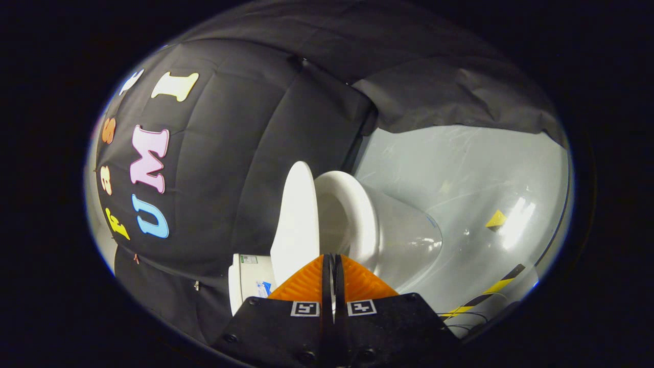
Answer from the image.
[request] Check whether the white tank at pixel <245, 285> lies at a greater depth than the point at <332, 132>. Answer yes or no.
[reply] No
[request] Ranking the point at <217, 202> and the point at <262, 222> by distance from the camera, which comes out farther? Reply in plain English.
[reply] The point at <262, 222> is more distant.
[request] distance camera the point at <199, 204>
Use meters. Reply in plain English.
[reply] It's about 0.687 m away.
